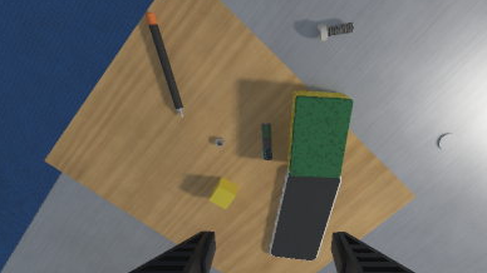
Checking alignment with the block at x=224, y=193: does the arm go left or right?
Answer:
Left.
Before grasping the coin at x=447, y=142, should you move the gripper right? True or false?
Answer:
True.
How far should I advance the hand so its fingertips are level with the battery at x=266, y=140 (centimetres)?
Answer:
About 19.7cm.
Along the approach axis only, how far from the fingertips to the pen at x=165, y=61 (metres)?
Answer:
About 0.194m.
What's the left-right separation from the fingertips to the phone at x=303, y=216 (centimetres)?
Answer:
Right by 3.8cm.
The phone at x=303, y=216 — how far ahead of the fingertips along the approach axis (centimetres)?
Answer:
About 20.3cm.
